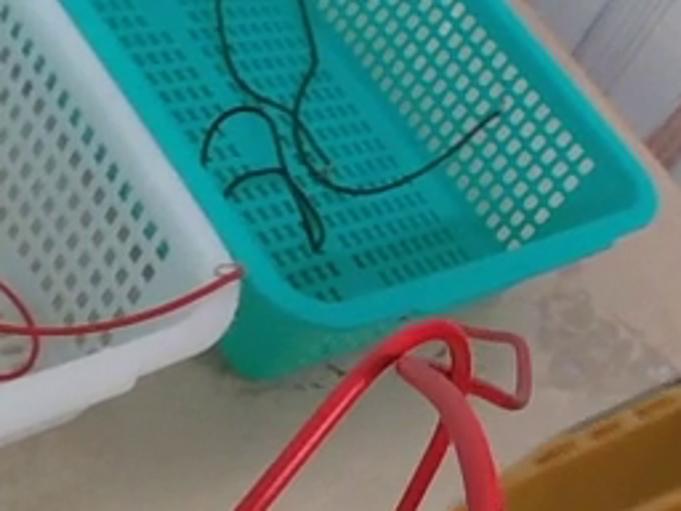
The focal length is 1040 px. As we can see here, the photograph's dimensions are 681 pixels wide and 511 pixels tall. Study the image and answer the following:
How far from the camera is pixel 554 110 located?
1.951 ft

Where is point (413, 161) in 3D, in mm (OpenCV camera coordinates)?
(47, -58, 660)

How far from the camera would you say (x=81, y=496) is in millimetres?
444

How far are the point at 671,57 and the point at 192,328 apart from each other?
0.581 metres

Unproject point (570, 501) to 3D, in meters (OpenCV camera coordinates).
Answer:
(0.047, 0.050, 0.204)

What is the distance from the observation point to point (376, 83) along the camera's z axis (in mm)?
682

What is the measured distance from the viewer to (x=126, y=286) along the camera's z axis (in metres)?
0.445

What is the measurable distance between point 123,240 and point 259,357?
3.32 inches

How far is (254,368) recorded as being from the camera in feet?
1.639

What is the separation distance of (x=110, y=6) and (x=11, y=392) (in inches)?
14.05

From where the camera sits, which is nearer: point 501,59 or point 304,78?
point 501,59

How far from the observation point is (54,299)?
1.566 ft

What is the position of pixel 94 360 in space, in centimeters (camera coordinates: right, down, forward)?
(-8.2, 3.6, 36.2)

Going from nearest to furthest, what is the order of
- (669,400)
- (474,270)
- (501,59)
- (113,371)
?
(669,400)
(113,371)
(474,270)
(501,59)

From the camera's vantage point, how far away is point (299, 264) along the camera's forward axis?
570mm

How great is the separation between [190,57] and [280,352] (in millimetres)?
241

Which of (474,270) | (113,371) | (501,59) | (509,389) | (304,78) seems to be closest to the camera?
(113,371)

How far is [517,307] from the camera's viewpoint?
24.38 inches

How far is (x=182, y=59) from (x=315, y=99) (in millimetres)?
82

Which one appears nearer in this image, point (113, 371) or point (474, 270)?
point (113, 371)

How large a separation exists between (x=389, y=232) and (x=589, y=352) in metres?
0.141

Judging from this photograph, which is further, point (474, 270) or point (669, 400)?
point (474, 270)

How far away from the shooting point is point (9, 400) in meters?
0.343
